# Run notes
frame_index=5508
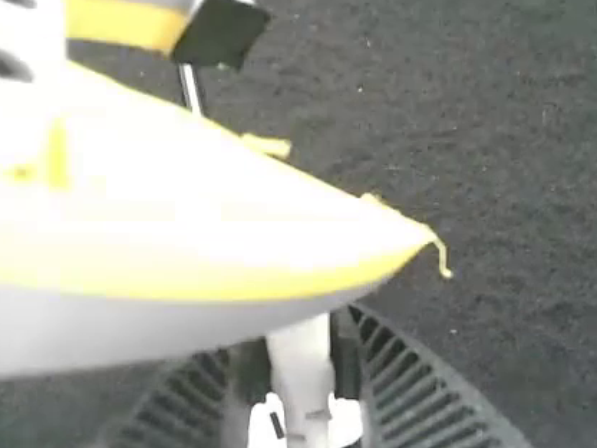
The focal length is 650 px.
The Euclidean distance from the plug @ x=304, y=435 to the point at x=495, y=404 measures eight centimetres.
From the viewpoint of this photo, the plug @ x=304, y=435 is twelve centimetres away.
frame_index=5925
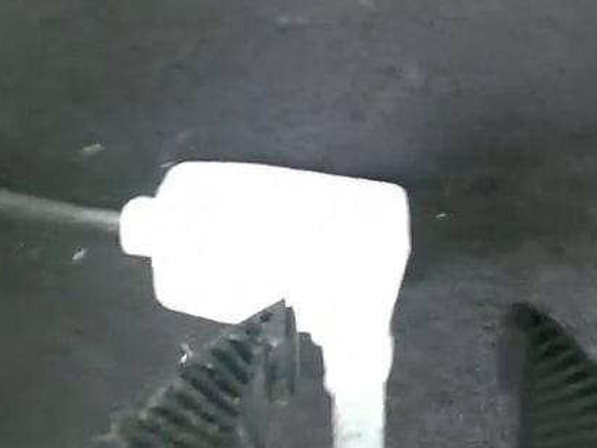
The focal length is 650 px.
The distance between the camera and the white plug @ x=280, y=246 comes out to thirteen centimetres.
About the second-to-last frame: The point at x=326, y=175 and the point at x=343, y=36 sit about five centimetres from each other.
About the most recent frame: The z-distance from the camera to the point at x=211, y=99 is thirteen centimetres.
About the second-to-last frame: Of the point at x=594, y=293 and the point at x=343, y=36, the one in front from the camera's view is the point at x=594, y=293.
